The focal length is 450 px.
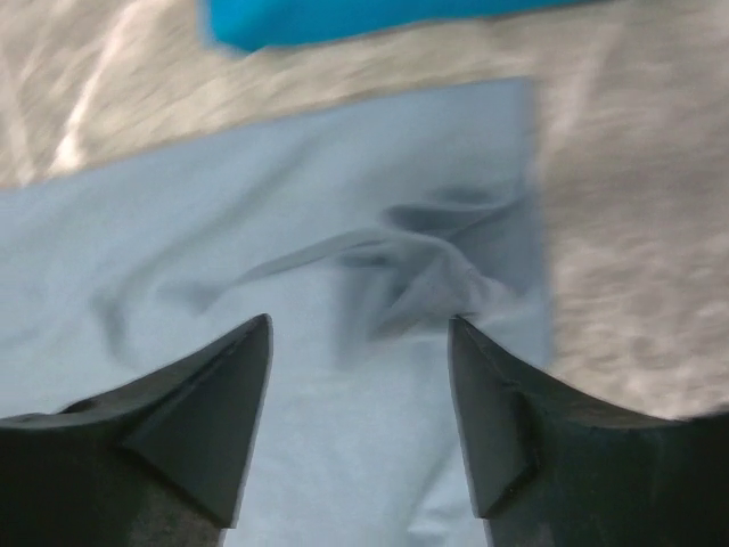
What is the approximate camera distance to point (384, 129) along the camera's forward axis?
199 mm

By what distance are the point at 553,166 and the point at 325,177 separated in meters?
0.102

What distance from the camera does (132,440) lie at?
6.6 centimetres

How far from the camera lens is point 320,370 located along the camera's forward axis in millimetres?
236

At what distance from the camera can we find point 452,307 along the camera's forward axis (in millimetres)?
217

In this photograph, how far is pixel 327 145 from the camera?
0.668ft

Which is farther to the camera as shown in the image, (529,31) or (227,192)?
(227,192)

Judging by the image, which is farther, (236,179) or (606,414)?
(236,179)

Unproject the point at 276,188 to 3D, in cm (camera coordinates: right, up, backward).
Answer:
(-4.6, 3.9, -21.2)

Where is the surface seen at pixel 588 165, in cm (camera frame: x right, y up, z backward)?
(9.2, 4.5, -19.2)

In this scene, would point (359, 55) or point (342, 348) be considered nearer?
point (359, 55)

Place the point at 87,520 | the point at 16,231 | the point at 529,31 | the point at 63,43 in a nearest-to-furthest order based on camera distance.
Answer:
the point at 87,520 < the point at 529,31 < the point at 63,43 < the point at 16,231

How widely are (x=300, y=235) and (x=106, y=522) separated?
162 millimetres

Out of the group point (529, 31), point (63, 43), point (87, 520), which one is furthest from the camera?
point (63, 43)

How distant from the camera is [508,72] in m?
0.186

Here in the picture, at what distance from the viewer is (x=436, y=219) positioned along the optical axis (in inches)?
8.13

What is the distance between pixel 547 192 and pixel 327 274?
0.356ft

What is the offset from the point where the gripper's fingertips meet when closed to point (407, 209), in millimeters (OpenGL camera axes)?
(21, 47, -58)

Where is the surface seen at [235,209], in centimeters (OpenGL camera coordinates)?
(-6.8, 3.0, -21.8)

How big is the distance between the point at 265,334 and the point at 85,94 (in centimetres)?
16.2

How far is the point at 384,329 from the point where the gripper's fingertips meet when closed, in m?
0.077

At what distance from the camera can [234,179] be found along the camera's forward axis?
0.214 metres

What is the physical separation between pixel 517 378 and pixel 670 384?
17.0 cm

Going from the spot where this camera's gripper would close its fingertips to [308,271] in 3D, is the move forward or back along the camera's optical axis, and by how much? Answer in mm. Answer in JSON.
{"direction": "forward", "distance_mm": 73}

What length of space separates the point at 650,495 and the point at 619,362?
192 mm

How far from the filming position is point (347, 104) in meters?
0.198

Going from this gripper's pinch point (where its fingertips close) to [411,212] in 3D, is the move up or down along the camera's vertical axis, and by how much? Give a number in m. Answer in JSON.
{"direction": "up", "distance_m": 0.046}
